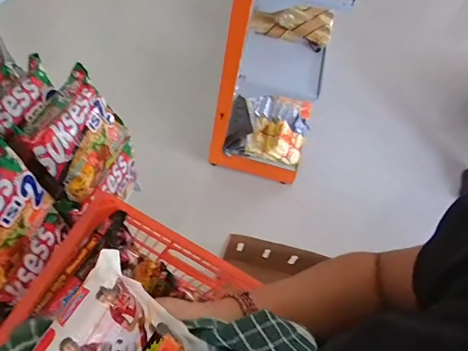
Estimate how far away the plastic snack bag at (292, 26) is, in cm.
138.5
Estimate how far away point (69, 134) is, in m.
0.44
